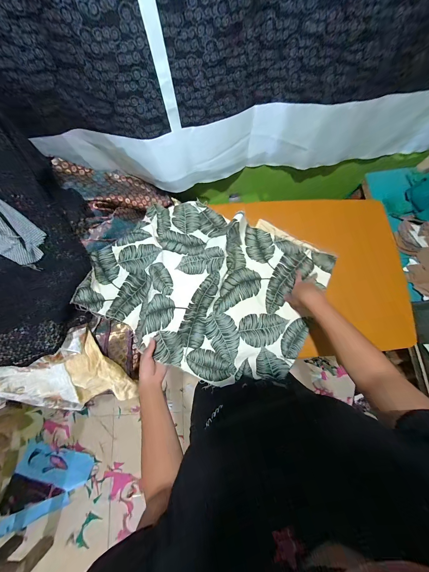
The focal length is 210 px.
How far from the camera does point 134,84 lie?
458 millimetres

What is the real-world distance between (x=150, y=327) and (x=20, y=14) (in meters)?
0.637

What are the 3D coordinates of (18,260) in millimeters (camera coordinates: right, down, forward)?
(-421, -55, 448)

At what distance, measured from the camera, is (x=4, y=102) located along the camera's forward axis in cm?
48.5

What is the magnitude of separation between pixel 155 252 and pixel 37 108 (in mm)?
441

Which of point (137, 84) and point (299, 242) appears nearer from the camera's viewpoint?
point (137, 84)

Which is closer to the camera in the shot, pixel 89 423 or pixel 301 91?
pixel 301 91

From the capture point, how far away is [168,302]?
1.782 feet

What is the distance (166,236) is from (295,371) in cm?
109.3

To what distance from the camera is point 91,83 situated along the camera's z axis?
45.9 centimetres

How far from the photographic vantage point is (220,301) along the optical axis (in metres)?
0.605

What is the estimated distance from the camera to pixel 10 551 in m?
1.029

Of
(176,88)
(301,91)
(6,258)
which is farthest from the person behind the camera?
(301,91)

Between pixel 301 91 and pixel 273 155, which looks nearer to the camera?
pixel 301 91

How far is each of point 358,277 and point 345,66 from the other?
57.0 cm

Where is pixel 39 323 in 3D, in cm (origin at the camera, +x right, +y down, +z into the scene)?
(-40.4, 8.6, 48.3)

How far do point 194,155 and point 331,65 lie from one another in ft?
1.363

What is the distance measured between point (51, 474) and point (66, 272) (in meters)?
1.351

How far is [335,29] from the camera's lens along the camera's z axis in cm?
44.4

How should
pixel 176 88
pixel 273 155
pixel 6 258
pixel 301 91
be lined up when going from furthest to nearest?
pixel 273 155
pixel 301 91
pixel 176 88
pixel 6 258

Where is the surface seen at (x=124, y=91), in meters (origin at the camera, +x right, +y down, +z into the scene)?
(-0.202, -0.437, 0.467)

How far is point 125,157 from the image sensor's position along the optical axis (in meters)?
0.688

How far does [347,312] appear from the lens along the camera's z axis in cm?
77.3
